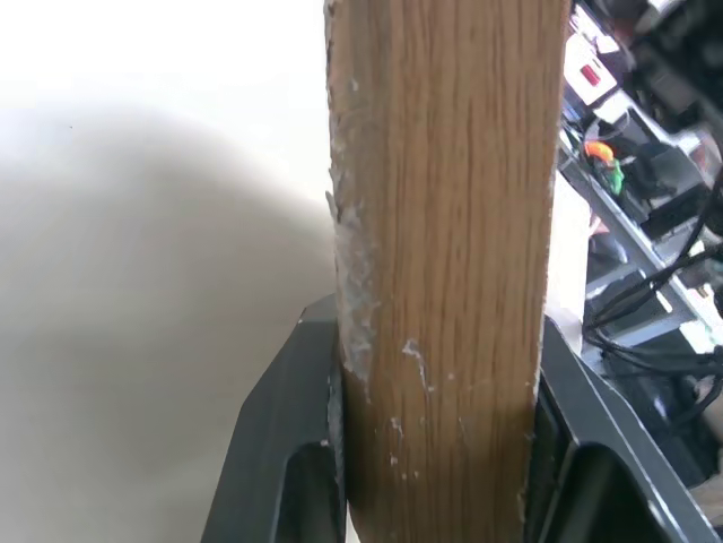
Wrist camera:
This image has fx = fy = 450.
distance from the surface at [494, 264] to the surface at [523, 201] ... 0.3 inches
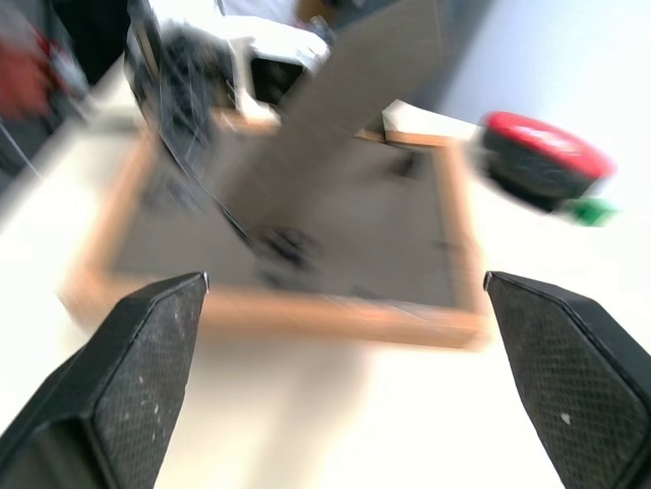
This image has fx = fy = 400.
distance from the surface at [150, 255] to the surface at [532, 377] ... 6.1 inches
